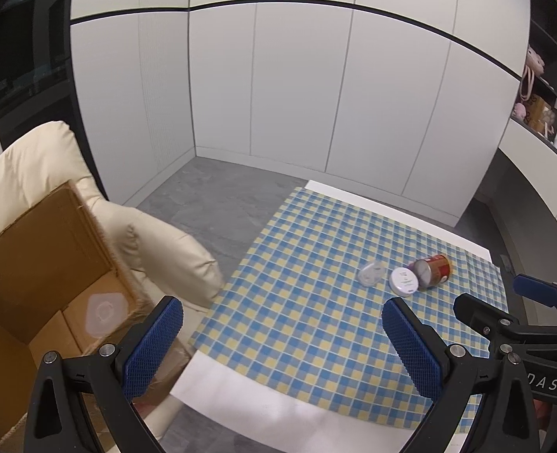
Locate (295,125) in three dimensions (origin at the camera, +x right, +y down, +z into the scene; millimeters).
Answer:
(91, -550, 1220)

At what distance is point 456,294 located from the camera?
367 millimetres

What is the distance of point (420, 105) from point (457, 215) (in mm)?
728

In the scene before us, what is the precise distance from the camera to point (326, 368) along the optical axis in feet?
0.92

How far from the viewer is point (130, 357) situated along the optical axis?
0.06 meters

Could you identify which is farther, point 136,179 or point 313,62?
point 136,179

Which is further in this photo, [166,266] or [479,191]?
[479,191]

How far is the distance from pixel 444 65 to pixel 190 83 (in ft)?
4.62

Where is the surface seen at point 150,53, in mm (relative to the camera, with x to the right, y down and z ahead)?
(-641, -865, 828)

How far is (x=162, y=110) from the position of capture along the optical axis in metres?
1.11

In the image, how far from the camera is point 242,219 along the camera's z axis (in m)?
1.16

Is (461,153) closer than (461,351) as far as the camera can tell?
No

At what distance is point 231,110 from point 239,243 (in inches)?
31.46

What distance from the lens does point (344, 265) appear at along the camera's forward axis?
412mm

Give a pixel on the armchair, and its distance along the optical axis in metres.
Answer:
[159,247], 0.339 metres

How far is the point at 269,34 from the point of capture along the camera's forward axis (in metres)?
0.90

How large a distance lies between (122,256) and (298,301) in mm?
341

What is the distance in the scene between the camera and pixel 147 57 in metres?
0.82

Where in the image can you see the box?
(31,278)
